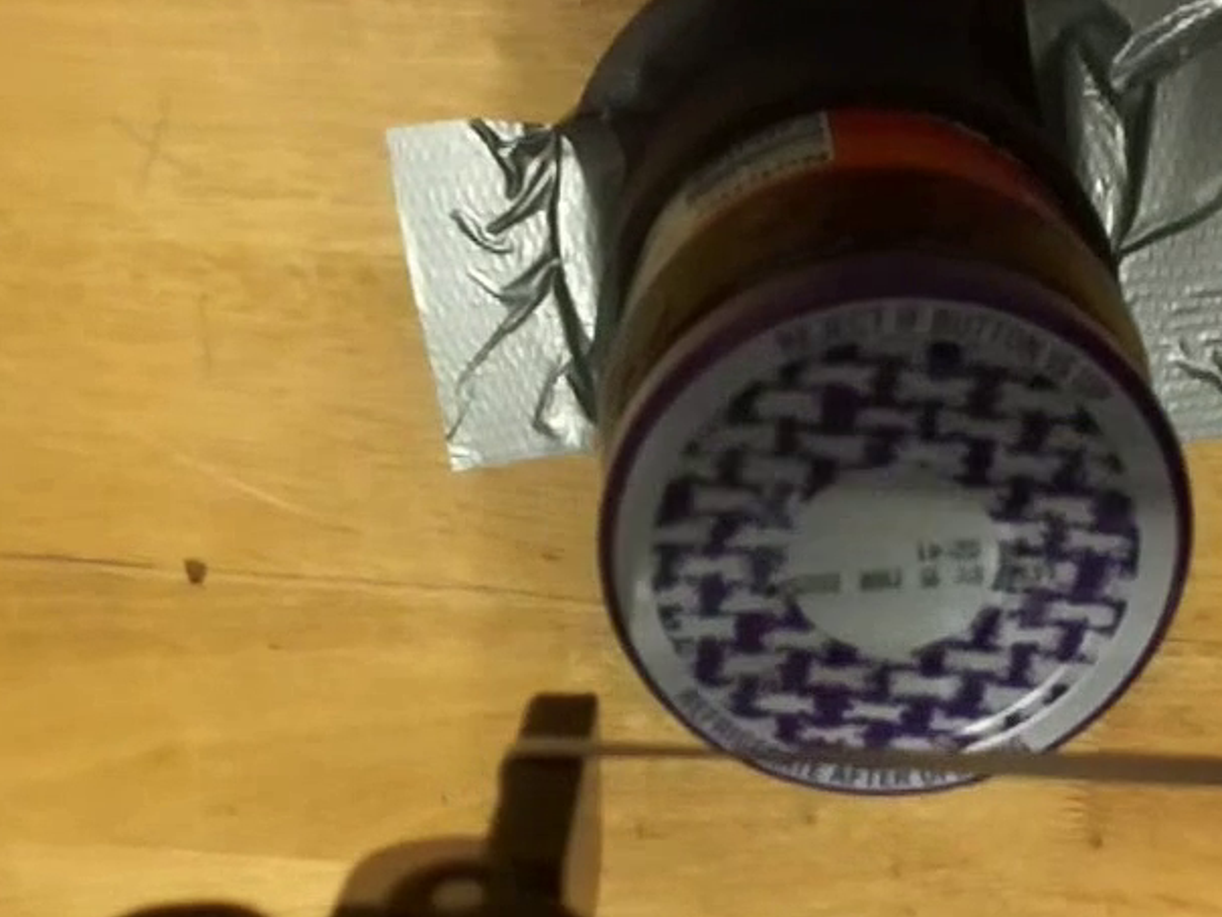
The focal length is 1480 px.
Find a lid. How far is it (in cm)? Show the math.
Pixel: (895, 494)
Edge pixels: (601, 522), (1188, 522)
Apparent size = 1188 − 601 = 587 px
Real size ≈ 6.2 cm
Distance from the camera = focal length × real size / apparent size = 1480 × 6.2 / 587 = 15.6 cm
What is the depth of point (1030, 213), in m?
0.174
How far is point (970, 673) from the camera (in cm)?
16.6
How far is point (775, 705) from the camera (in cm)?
16.8
